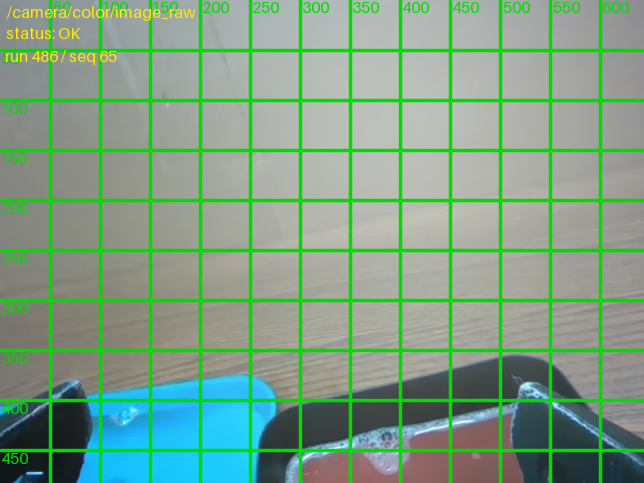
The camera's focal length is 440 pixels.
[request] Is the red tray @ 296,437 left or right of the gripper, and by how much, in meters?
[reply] left: 0.002 metres
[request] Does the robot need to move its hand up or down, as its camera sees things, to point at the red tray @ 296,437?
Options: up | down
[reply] down
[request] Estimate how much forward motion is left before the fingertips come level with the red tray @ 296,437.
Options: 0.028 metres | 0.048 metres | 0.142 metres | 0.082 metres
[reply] 0.142 metres
